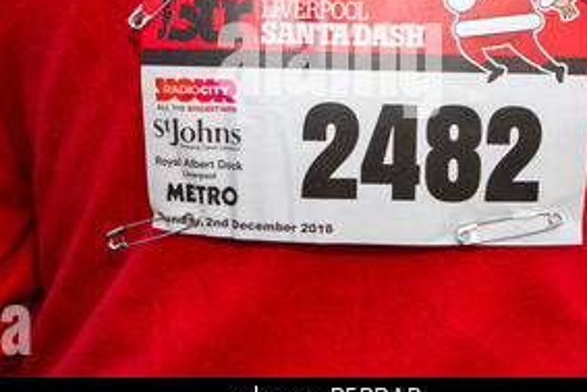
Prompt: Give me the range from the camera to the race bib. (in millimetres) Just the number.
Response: 566

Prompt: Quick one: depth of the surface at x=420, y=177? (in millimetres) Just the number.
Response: 571

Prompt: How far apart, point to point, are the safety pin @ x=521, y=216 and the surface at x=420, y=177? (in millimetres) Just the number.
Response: 52

